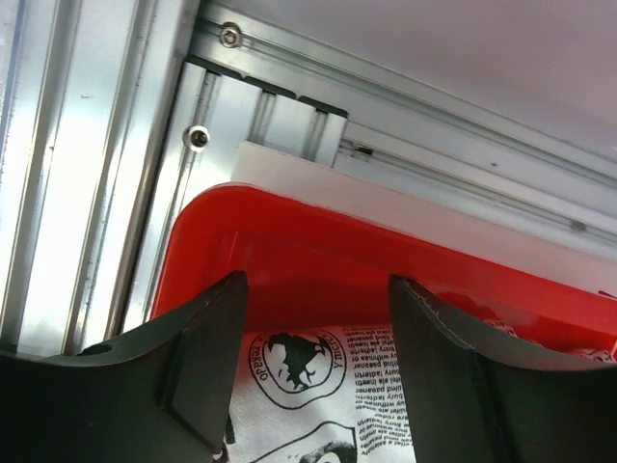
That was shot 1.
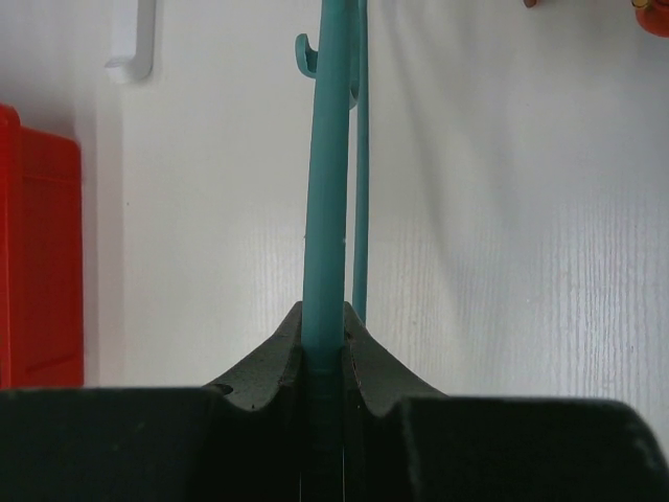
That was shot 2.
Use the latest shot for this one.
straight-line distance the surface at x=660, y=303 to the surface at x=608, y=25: 16 centimeters
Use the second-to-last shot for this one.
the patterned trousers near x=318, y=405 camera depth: 15 centimeters
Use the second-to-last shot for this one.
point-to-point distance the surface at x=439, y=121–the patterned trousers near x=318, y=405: 16 centimeters
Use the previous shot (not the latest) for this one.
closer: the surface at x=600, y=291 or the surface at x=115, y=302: The surface at x=115, y=302
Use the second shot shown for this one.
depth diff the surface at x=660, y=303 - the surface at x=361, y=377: 15 centimeters
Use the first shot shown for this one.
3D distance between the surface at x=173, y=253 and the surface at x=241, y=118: 10 centimeters
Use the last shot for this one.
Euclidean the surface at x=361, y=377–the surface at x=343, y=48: 9 centimeters
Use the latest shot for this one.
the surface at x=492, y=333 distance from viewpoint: 27 centimeters
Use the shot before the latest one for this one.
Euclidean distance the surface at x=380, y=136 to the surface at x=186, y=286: 14 centimeters
